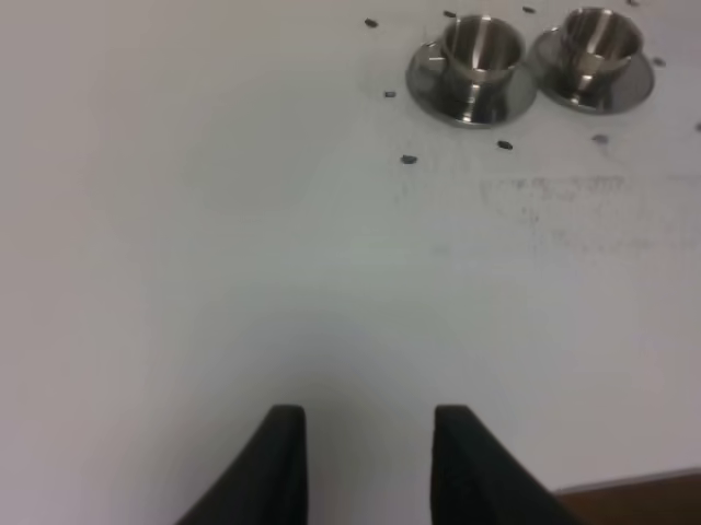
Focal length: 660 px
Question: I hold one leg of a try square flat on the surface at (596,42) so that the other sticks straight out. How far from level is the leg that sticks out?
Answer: 45 deg

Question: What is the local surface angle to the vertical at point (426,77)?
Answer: 52 deg

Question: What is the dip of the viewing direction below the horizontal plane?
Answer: 55 deg

